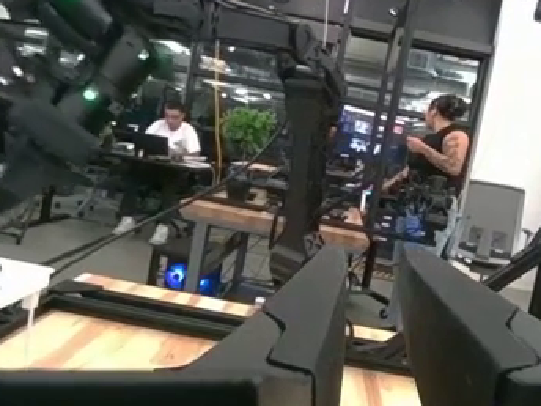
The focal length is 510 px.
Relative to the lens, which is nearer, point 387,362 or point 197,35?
point 197,35

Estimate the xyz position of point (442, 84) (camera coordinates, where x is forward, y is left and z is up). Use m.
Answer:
(4.104, -1.446, 0.997)

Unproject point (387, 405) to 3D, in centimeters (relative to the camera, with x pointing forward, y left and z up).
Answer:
(64.6, -15.1, -25.8)

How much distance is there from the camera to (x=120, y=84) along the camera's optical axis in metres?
0.48

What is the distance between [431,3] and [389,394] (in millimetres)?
4092

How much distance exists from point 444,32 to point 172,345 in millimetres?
4046

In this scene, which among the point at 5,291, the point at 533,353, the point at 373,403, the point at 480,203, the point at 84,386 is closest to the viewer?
the point at 84,386

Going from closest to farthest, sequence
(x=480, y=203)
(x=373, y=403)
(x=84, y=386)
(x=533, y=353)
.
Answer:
(x=84, y=386) < (x=533, y=353) < (x=373, y=403) < (x=480, y=203)

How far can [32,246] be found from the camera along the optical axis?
3654 mm

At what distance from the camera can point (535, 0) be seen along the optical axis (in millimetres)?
3663

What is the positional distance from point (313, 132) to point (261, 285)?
2.25 metres

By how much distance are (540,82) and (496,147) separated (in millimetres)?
583

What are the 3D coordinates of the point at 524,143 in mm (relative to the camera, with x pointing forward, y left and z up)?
(3674, -1938, 449)

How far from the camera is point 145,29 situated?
1.669 feet

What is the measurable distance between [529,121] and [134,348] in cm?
374.7

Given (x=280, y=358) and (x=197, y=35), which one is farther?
(x=197, y=35)

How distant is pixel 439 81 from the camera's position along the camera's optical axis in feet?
13.50

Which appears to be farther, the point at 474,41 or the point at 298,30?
the point at 474,41

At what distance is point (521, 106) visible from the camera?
3698 mm

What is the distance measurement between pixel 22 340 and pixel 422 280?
70.2 centimetres

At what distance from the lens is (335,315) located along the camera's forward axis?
0.07 metres

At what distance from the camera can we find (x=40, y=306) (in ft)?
2.55

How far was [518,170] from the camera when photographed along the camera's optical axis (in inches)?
145.37
